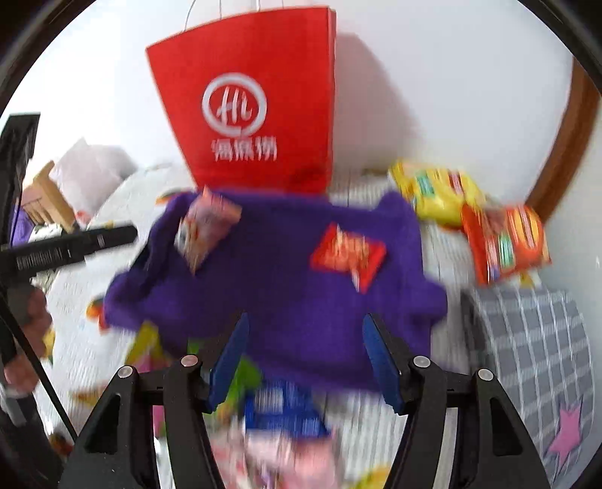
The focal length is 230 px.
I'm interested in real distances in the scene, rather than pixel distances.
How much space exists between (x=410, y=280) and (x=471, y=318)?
8.6 cm

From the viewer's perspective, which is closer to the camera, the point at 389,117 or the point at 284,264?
the point at 284,264

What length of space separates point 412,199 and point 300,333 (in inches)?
8.74

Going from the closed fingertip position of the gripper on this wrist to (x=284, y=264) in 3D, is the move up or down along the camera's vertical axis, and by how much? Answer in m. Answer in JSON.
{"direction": "up", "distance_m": 0.027}

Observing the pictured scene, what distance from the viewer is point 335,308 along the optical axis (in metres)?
0.23

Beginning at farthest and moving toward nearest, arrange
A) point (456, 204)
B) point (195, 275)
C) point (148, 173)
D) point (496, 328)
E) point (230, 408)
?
point (148, 173) > point (456, 204) > point (195, 275) > point (496, 328) > point (230, 408)

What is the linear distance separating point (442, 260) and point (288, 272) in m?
0.20

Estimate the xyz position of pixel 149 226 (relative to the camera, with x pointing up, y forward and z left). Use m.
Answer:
(0.048, 0.318, 0.255)

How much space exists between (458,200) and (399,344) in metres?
0.30

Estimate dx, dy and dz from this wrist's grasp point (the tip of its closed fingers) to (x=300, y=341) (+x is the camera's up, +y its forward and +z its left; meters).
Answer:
(-0.044, 0.078, 0.006)

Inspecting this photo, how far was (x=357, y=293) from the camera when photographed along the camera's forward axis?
0.776 ft

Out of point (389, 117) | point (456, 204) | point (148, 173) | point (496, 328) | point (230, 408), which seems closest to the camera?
point (230, 408)

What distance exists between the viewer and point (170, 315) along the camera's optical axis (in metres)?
0.22

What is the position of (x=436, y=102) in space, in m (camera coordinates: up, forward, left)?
(0.246, 0.268, -0.210)

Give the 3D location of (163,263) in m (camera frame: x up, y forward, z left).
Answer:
(-0.010, 0.257, 0.181)

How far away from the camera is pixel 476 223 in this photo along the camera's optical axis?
0.25m

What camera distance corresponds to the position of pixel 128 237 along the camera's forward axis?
13.9 cm

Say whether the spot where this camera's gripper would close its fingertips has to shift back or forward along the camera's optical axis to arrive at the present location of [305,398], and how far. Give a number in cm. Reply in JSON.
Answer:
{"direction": "forward", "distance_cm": 2.6}

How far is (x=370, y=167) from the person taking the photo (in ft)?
1.30

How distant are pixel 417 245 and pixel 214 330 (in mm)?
234

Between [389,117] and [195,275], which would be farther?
[389,117]

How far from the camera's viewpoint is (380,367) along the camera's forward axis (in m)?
0.08

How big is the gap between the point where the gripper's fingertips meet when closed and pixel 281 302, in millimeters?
107

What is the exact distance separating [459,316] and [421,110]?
0.31 meters

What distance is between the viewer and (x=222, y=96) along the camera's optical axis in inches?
8.35

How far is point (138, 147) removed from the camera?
0.41 metres

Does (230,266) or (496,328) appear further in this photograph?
(230,266)
